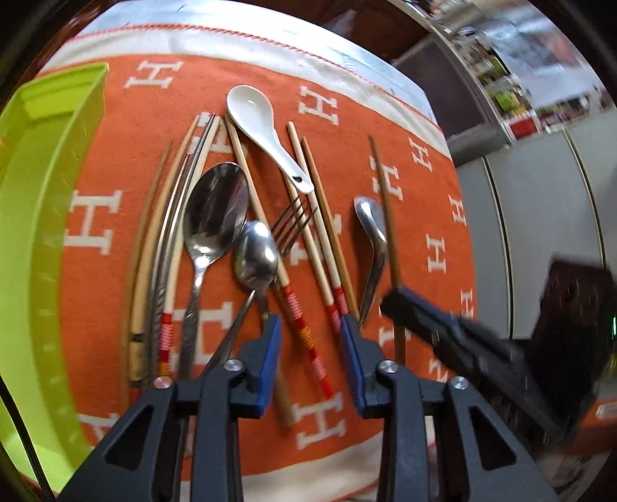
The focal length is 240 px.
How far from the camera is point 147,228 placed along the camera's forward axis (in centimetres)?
12.7

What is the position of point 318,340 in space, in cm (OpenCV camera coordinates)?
(0.9, 5.9, 17.3)

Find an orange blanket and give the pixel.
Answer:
(115, 147)

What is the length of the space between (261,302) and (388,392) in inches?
4.06

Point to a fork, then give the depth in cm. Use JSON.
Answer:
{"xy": [285, 243], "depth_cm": 17.2}

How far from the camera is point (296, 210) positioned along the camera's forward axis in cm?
17.5

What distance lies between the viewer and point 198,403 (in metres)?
0.06

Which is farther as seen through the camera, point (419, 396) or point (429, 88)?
point (429, 88)

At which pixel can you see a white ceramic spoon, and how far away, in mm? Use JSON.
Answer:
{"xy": [262, 127], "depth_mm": 166}

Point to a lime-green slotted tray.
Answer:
(34, 216)

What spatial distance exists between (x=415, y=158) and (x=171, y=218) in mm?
304

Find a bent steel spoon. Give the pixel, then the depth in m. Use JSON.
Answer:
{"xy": [371, 232], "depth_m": 0.189}

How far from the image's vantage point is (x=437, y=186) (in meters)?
0.30

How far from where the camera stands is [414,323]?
0.391ft

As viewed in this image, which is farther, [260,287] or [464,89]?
[464,89]

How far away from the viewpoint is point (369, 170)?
0.23m

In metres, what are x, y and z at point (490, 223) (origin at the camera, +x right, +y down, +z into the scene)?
(0.542, -0.116, 0.541)

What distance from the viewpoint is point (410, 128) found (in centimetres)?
29.6

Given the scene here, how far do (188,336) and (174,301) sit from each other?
0.02 m

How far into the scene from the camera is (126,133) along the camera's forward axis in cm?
12.1

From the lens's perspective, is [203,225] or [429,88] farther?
[429,88]

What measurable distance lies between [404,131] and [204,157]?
0.907ft

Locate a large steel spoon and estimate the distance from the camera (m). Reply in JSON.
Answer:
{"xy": [214, 209], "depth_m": 0.134}
